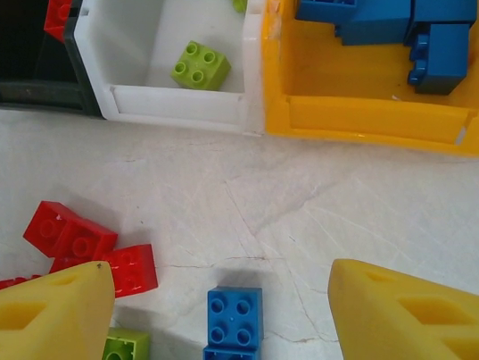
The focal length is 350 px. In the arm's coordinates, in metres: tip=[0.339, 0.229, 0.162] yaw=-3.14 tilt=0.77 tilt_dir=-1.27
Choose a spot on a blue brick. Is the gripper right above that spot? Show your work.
Blue brick: at (234, 311)
Where the gripper would land: (282, 258)
Offset right in the image ≈ -0.029 m
Offset up in the image ≈ -0.030 m
Image right, in the arm's axes = (cos(yaw), sin(yaw)) = (cos(-3.14), sin(-3.14)) = (-1.000, -0.002)
Image up, in the arm's axes = (-sin(yaw), cos(yaw)) = (0.002, -1.000)
Move = offset right × image right + offset up × image up = -0.029 × (-1.000, -0.002) + (-0.030) × (0.002, -1.000) = (0.029, 0.030) m
New position = tip + move = (0.339, 0.229) + (0.029, 0.030) = (0.368, 0.259) m
Distance to move = √(0.029² + 0.030²) = 0.042 m
Lined up (within 0.02 m)? 0.042 ≥ 0.02, so no
